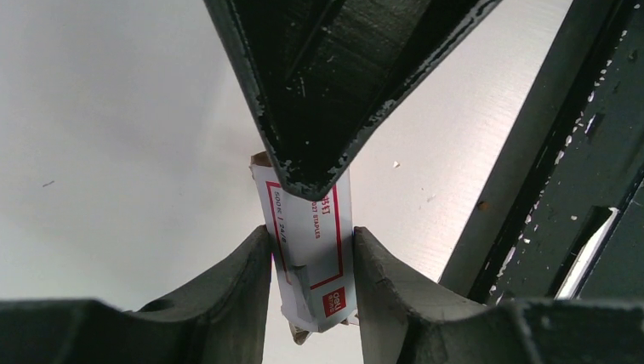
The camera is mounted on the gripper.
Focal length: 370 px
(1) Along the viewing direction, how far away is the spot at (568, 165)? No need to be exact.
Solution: 11in.
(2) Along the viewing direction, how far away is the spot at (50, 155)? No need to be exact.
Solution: 13in.
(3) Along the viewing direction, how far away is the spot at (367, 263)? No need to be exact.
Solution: 4in.
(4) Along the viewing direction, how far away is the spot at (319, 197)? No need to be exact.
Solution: 4in.
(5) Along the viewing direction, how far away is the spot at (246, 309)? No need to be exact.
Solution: 3in.
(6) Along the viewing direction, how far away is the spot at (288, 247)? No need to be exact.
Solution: 5in.
